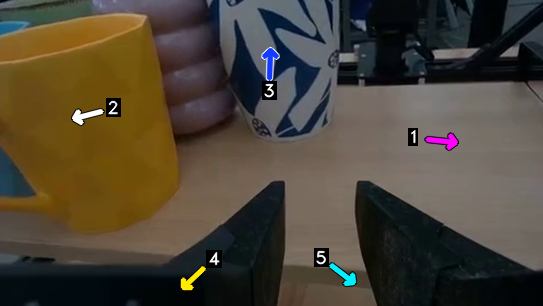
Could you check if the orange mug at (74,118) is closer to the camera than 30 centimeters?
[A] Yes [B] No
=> [A]
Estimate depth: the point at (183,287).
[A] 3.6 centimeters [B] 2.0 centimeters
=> [A]
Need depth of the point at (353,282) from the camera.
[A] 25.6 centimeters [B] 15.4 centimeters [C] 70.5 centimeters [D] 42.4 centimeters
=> [B]
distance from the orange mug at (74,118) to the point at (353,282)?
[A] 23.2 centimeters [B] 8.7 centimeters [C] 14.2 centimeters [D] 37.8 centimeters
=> [C]
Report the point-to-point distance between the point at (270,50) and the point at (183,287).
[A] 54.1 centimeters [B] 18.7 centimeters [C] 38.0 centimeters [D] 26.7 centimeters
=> [B]
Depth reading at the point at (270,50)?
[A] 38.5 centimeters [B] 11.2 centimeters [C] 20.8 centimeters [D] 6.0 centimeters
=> [C]
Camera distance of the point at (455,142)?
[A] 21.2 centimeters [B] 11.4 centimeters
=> [A]
